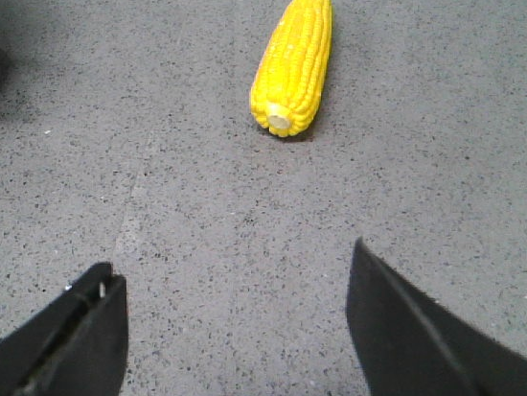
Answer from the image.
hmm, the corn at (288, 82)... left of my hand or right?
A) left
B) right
B) right

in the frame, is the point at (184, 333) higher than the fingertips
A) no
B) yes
A) no

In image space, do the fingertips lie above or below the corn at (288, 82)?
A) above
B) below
B) below

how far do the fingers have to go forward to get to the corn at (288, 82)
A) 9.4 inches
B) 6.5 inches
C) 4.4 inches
A) 9.4 inches

